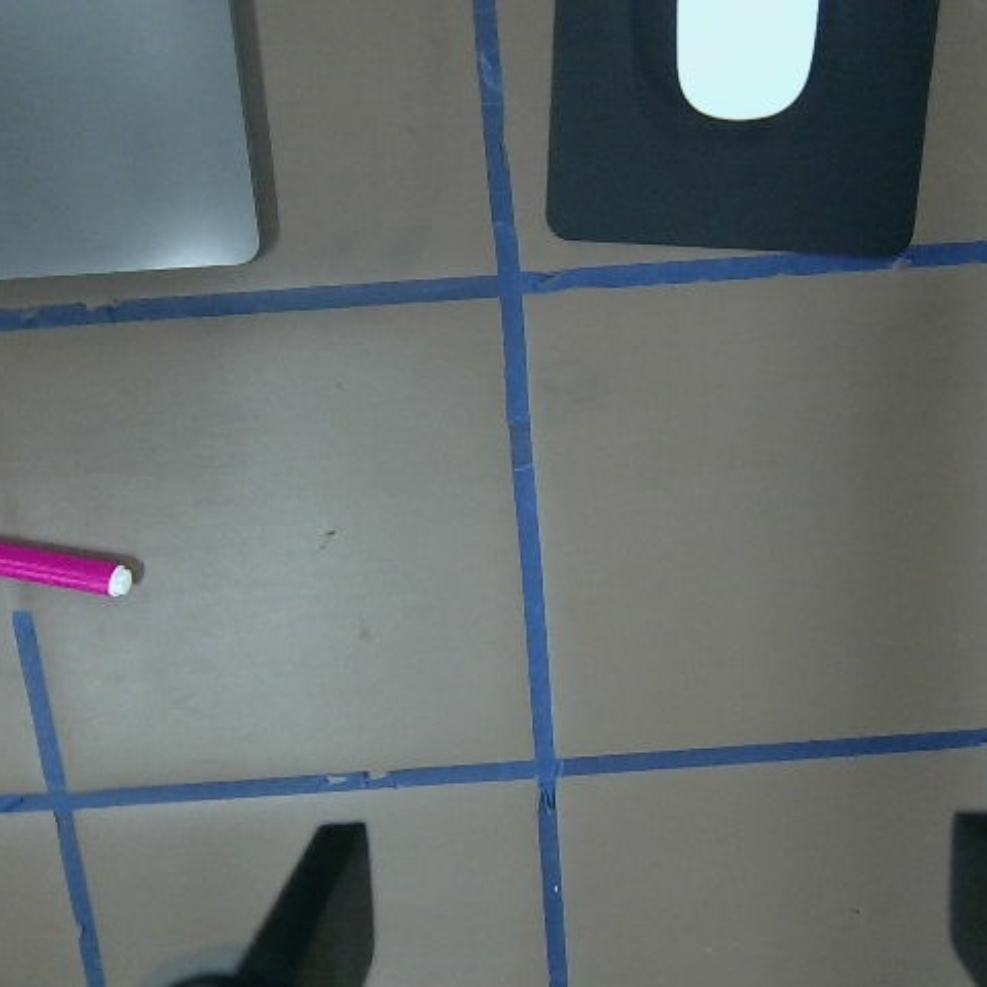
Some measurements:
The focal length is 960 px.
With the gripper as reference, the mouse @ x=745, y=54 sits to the right.
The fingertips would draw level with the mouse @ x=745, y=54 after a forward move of 26.5 cm.
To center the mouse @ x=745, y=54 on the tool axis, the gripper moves 5.5 cm to the right and 21.4 cm up.
